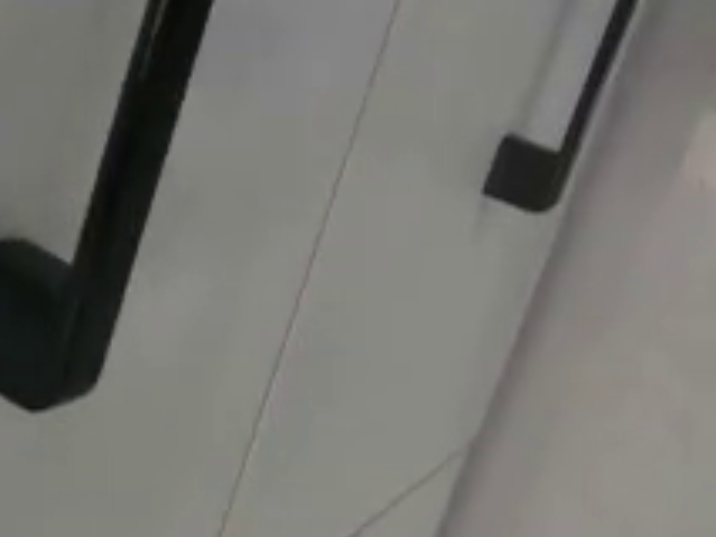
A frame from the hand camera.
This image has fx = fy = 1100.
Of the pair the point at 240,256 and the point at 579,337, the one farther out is the point at 579,337.
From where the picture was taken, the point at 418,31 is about 274 mm away.
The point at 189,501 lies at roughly 283 mm from the camera.
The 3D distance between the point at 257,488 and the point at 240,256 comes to 86 mm.
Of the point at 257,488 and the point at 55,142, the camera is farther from the point at 257,488.
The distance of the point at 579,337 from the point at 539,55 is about 284 mm.
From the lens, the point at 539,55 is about 344 mm away.
